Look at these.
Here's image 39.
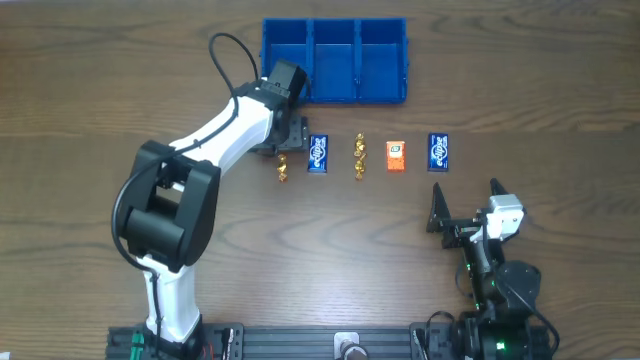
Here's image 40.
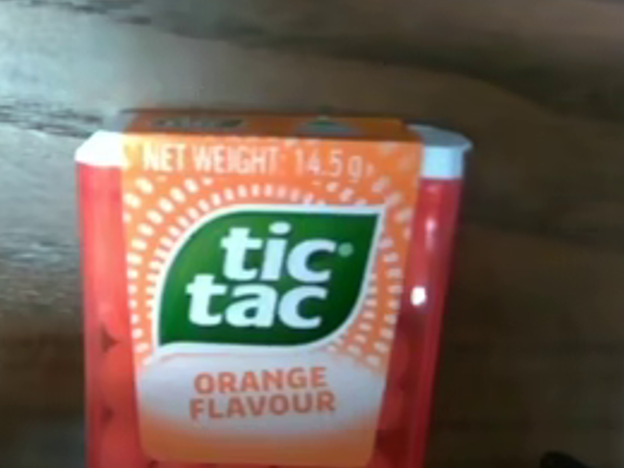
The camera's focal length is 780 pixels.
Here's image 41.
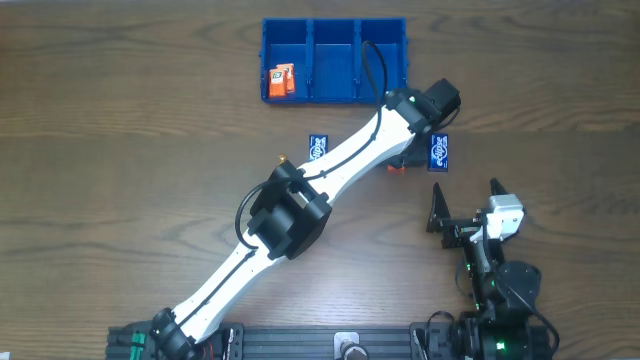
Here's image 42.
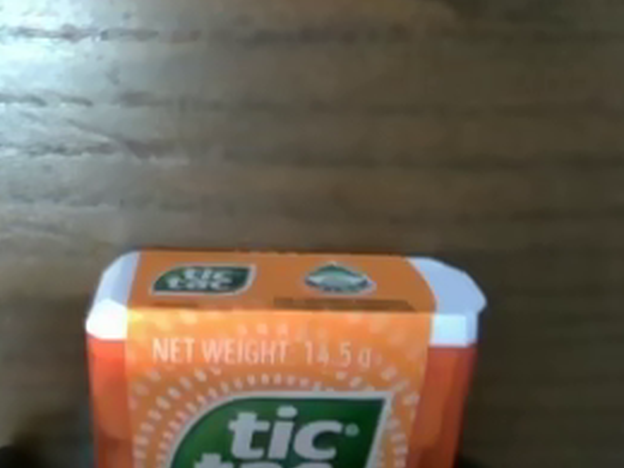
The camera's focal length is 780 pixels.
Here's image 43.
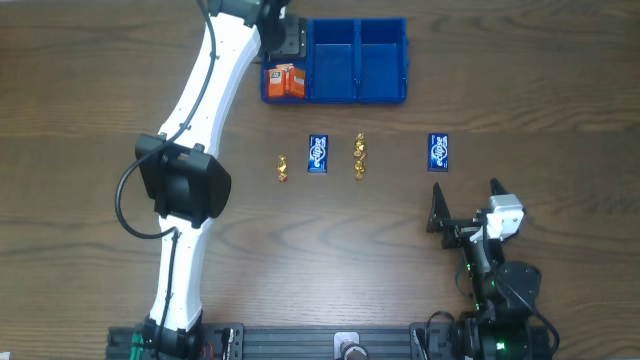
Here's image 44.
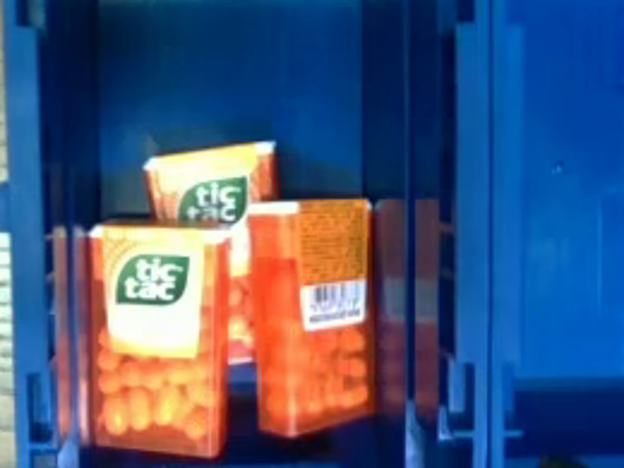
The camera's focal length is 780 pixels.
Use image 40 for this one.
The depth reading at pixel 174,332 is 7.8 cm.
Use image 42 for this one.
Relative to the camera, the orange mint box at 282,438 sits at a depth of 7.8 cm.
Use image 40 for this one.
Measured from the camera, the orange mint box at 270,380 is 8.1 cm away.
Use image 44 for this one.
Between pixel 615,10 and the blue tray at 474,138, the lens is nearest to the blue tray at 474,138.
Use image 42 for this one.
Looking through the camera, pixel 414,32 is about 8.3 cm away.
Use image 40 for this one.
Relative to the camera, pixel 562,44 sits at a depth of 9.1 cm.
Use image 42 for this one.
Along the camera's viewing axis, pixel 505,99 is 8.7 cm out.
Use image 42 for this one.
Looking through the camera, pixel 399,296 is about 8.0 cm away.
